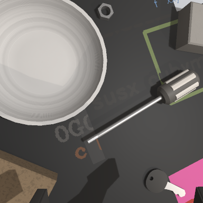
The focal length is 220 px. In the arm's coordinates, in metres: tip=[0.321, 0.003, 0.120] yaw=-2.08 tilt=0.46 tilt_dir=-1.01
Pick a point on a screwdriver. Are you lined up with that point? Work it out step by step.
Screwdriver: at (164, 94)
Where the gripper would land: (102, 163)
Error right in the image ~ 0.056 m
Error up in the image ~ 0.064 m
Image right, in the arm's axes = (cos(yaw), sin(yaw)) = (cos(-2.08), sin(-2.08)) = (-0.487, -0.873)
Image up, in the arm's axes = (-sin(yaw), cos(yaw)) = (0.873, -0.487)
Move = error right * image right + error up * image up = 0.056 * (-0.487, -0.873) + 0.064 * (0.873, -0.487) = (0.029, -0.080) m
Goal = tip + move = (0.321, 0.003) + (0.029, -0.080) = (0.350, -0.077) m
Length of the move = sqrt(0.029**2 + (-0.080)**2) = 0.085 m
Lined up (within 0.02 m)? 0.085 >= 0.02, so no
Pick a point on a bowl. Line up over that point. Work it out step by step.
Bowl: at (45, 60)
Where the gripper would land: (102, 163)
Error right in the image ~ -0.050 m
Error up in the image ~ 0.094 m
Image right, in the arm's axes = (cos(yaw), sin(yaw)) = (cos(-2.08), sin(-2.08)) = (-0.487, -0.873)
Image up, in the arm's axes = (-sin(yaw), cos(yaw)) = (0.873, -0.487)
Move = error right * image right + error up * image up = -0.050 * (-0.487, -0.873) + 0.094 * (0.873, -0.487) = (0.106, -0.002) m
Goal = tip + move = (0.321, 0.003) + (0.106, -0.002) = (0.427, 0.001) m
Length of the move = sqrt(0.106**2 + (-0.002)**2) = 0.106 m
Lined up before the move (within 0.02 m)? 0.106 >= 0.02, so no
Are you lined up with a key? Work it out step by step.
Key: at (161, 183)
Where the gripper would land: (102, 163)
Error right in the image ~ 0.059 m
Error up in the image ~ -0.023 m
Image right, in the arm's axes = (cos(yaw), sin(yaw)) = (cos(-2.08), sin(-2.08)) = (-0.487, -0.873)
Image up, in the arm's axes = (-sin(yaw), cos(yaw)) = (0.873, -0.487)
Move = error right * image right + error up * image up = 0.059 * (-0.487, -0.873) + (-0.023) * (0.873, -0.487) = (-0.049, -0.040) m
Goal = tip + move = (0.321, 0.003) + (-0.049, -0.040) = (0.272, -0.037) m
Length of the move = sqrt((-0.049)**2 + (-0.040)**2) = 0.063 m
Lined up (within 0.02 m)? 0.063 >= 0.02, so no
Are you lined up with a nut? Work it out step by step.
Nut: at (107, 8)
Where the gripper would land: (102, 163)
Error right in the image ~ 0.005 m
Error up in the image ~ 0.146 m
Image right, in the arm's axes = (cos(yaw), sin(yaw)) = (cos(-2.08), sin(-2.08)) = (-0.487, -0.873)
Image up, in the arm's axes = (-sin(yaw), cos(yaw)) = (0.873, -0.487)
Move = error right * image right + error up * image up = 0.005 * (-0.487, -0.873) + 0.146 * (0.873, -0.487) = (0.125, -0.075) m
Goal = tip + move = (0.321, 0.003) + (0.125, -0.075) = (0.446, -0.072) m
Length of the move = sqrt(0.125**2 + (-0.075)**2) = 0.146 m
Lined up (within 0.02 m)? 0.146 >= 0.02, so no
